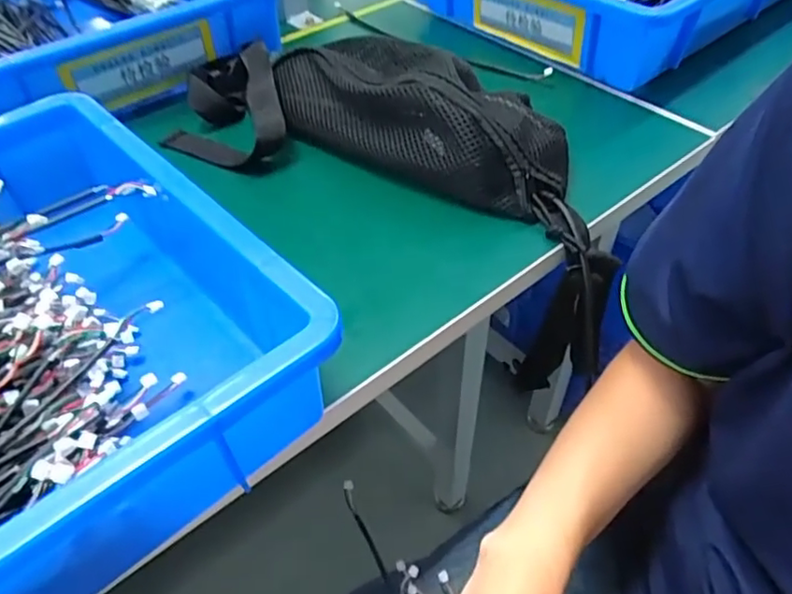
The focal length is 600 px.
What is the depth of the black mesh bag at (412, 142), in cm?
45.7
